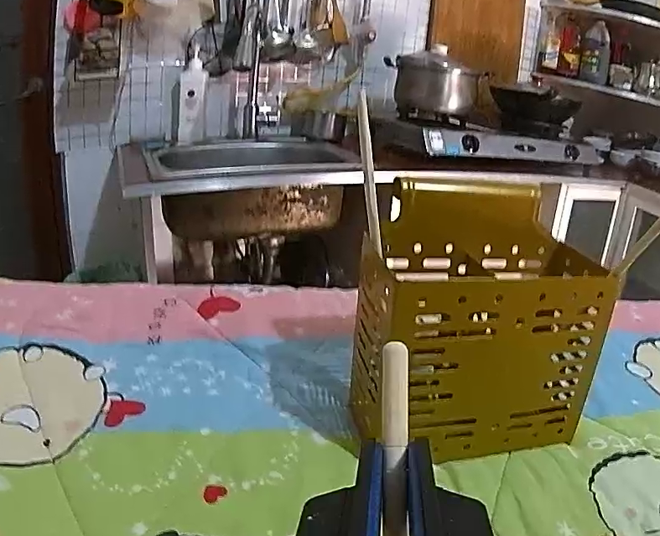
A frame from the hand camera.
Input: Need depth of point (235, 444) from the camera. Report lengths in cm.
Output: 31.2 centimetres
Input: Estimate depth: point (370, 317). Report lengths in cm.
Output: 30.9 centimetres
Input: Camera-to-point (241, 494) range? Report lengths in cm.
Output: 27.5 centimetres
Input: Which of point (413, 158) or point (524, 79) is the shorter distance from the camera?
Output: Point (413, 158)
Input: Let me check the distance from point (241, 494) to point (524, 79). Report lengths in cm.
Output: 206.1 centimetres
Input: Depth to point (442, 161), please. Report lengths in cm.
Output: 130.5 centimetres
